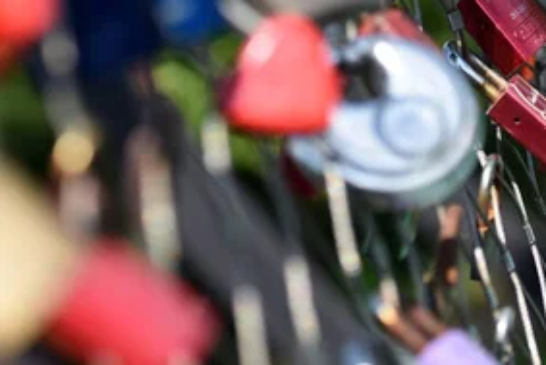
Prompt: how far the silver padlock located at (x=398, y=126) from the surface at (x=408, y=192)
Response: 2.0 centimeters

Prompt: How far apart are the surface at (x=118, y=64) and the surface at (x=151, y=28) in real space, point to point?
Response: 1.3 centimeters

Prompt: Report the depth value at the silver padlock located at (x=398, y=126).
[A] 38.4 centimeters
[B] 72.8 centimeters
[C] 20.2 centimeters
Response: B

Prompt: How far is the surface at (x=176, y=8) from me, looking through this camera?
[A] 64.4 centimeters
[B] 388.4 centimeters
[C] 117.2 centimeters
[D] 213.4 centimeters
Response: A

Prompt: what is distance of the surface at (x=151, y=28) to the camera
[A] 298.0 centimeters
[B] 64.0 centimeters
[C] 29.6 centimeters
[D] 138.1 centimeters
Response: B

